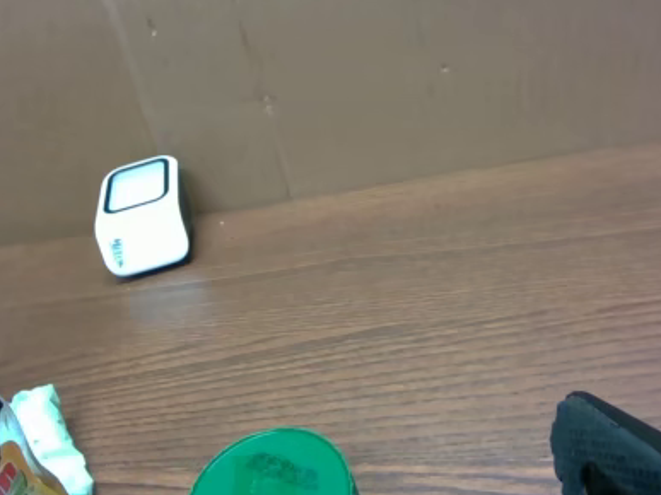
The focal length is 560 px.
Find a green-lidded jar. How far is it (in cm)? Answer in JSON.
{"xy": [277, 480], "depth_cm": 20.9}
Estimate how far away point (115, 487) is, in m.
0.335
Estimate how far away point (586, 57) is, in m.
0.532
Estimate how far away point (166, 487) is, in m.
0.325
